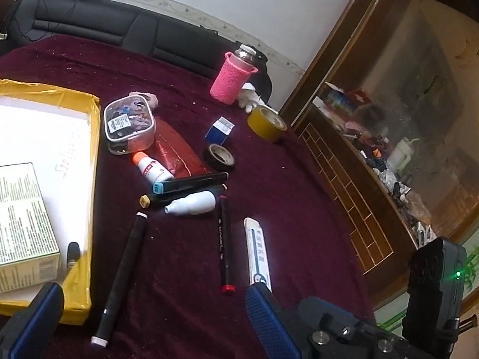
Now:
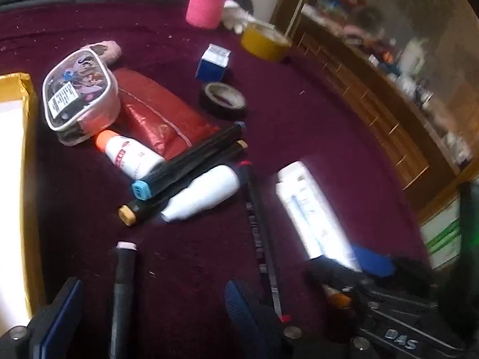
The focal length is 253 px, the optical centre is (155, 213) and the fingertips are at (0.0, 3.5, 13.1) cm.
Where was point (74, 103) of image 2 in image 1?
[127, 128]
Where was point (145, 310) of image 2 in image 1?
[143, 257]
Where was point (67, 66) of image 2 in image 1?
[125, 102]
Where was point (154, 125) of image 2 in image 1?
[172, 158]
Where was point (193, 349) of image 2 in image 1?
[169, 290]
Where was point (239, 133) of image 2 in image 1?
[224, 179]
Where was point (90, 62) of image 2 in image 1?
[142, 106]
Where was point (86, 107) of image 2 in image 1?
[135, 133]
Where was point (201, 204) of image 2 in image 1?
[190, 209]
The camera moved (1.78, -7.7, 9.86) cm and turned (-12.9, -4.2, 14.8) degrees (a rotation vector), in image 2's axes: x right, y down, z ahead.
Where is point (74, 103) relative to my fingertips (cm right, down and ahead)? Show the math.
In image 1: (127, 128)
Lens distortion: too large to triangulate
Estimated depth ≈ 19.2 cm
Right of the camera ≈ -6.8 cm
Down from the camera ≈ -9.4 cm
From the fingertips = (right, down, depth) - fingertips = (-6.8, -9.4, 19.2) - (0.0, 3.5, 13.1) = (-6.8, -12.9, 6.1) cm
Between the fingers? no
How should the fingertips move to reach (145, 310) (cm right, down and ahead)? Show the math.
In image 1: (143, 257)
Lens distortion: small
Without the rotation = (143, 257) rotated by (12.9, 4.2, -14.8) degrees = (166, 199)
Shift in y = 199 - 310 = -111 px
Pixels from centre = 199 - 213 = -14 px
Depth = (focal length * move down - pixels from centre * move ahead) / shift = (253 * (-7.7) - (-14) * 9.86) / (-111) = (-1948.1 - (-138.04)) / (-111) = -1810.06 / (-111) = 16.3 cm
Right of the camera ≈ -0.6 cm
Down from the camera ≈ 6.6 cm
From the fingertips = (right, down, depth) - fingertips = (-0.6, 6.6, 16.3) - (0.0, 3.5, 13.1) = (-0.6, 3.1, 3.2) cm
Between the fingers? no
